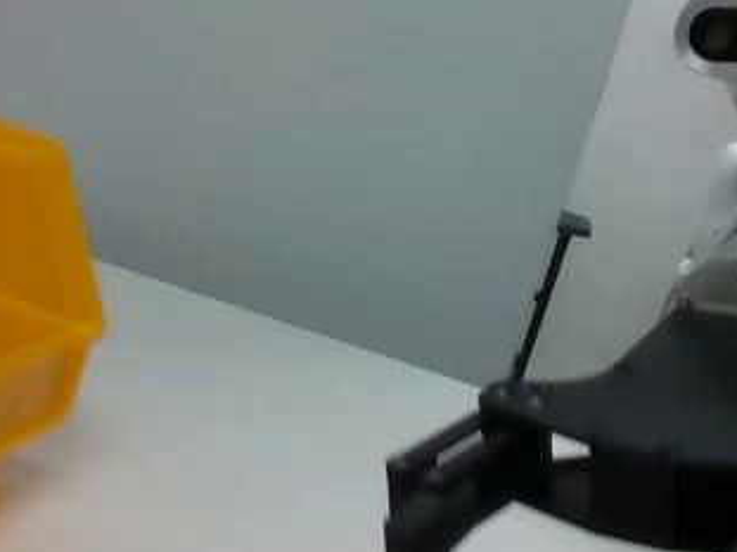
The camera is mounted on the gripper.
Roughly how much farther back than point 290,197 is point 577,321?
About 1776 mm.
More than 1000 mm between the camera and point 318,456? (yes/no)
No.
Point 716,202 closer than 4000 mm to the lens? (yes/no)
Yes.
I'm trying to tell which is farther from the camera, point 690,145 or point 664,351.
Point 690,145.
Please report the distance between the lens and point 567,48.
About 917 mm.
